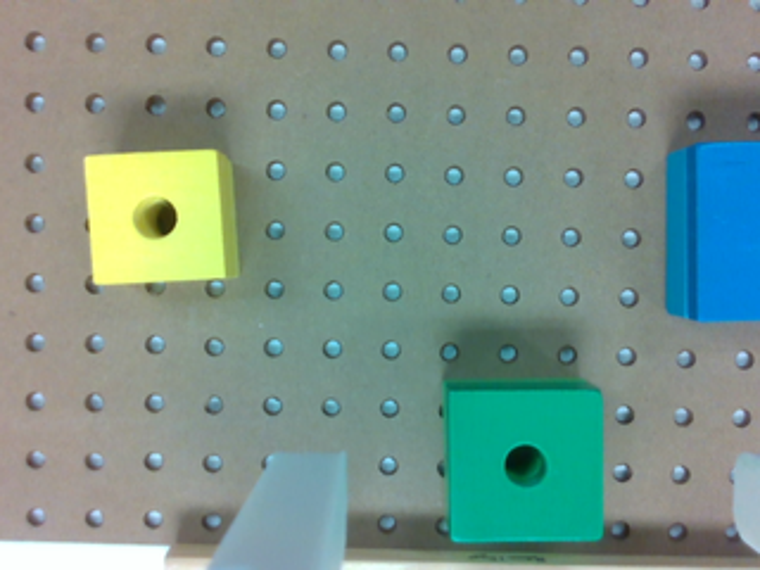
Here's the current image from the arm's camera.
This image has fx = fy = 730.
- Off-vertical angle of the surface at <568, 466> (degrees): 88
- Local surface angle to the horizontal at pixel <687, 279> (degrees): 85
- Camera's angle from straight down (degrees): 3
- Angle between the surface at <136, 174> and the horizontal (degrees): 1
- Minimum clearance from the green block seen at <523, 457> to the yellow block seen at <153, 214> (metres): 0.092
